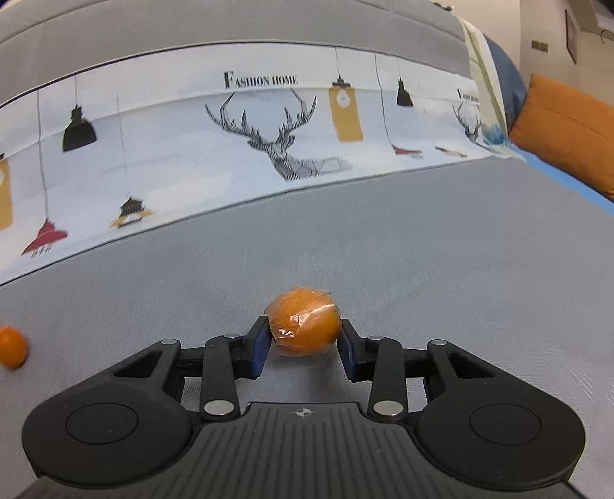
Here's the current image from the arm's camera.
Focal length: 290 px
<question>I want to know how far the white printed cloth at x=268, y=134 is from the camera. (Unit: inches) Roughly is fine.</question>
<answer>The depth is 17 inches.</answer>
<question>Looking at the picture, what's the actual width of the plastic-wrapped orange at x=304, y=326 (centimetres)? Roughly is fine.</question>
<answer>Probably around 3 centimetres.</answer>
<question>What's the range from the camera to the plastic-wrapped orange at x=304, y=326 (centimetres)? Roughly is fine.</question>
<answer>Maybe 12 centimetres.</answer>
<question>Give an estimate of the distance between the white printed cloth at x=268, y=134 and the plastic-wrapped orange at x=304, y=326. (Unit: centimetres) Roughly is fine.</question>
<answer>Close to 39 centimetres.</answer>
